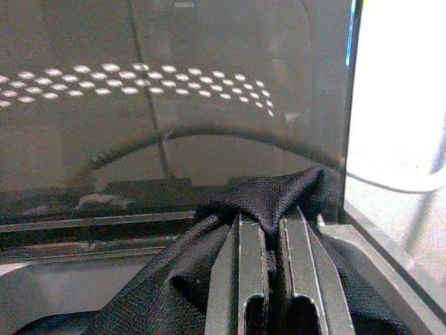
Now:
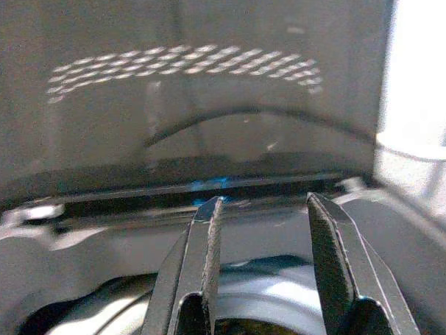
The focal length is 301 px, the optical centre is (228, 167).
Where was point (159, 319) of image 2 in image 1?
on the gripper
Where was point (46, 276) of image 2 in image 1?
out of view
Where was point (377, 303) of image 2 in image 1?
on the gripper
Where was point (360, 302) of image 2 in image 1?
on the gripper
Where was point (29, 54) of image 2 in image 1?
out of view
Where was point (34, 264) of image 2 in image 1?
out of view
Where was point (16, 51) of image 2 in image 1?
out of view
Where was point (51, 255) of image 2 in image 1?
out of view
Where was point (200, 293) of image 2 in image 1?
on the gripper
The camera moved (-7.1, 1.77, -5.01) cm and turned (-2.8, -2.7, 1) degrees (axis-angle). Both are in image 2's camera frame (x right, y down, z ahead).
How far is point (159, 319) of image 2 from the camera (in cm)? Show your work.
Match in image 1: it moves with the camera, so can't triangulate
Estimated depth ~ 6.5 cm
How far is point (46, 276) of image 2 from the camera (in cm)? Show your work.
Match in image 1: out of view, so can't triangulate
Estimated depth ~ 28.7 cm
